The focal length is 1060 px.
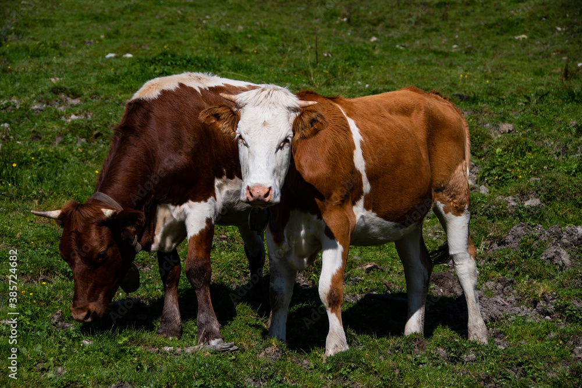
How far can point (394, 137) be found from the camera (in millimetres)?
12633

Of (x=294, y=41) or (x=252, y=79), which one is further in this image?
(x=294, y=41)

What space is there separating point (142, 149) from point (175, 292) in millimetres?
1936

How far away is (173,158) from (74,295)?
79.0 inches

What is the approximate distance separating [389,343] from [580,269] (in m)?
3.79

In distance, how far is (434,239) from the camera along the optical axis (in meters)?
17.7

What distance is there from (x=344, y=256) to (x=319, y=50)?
22.6 meters

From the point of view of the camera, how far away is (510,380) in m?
10.3

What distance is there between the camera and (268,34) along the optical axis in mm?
35187

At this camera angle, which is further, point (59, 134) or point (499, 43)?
point (499, 43)

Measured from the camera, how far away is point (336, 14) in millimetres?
44344

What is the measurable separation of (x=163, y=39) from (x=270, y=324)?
74.4ft

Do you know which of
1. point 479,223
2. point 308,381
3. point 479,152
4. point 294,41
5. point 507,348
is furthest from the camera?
point 294,41

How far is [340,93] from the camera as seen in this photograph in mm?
25594

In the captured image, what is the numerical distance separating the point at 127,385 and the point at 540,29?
30.5 m

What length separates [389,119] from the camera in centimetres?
1302

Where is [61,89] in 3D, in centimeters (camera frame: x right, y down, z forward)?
(-537, -245, 2478)

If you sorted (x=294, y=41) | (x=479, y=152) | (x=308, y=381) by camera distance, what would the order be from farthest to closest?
(x=294, y=41) → (x=479, y=152) → (x=308, y=381)

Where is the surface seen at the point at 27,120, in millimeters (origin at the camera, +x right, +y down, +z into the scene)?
(-5552, -1546, 22328)

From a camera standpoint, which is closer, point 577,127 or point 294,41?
point 577,127

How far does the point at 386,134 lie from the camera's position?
41.1 feet

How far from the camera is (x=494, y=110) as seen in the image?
22969mm

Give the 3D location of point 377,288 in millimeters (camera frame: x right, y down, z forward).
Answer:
(1280, 1405, 15687)
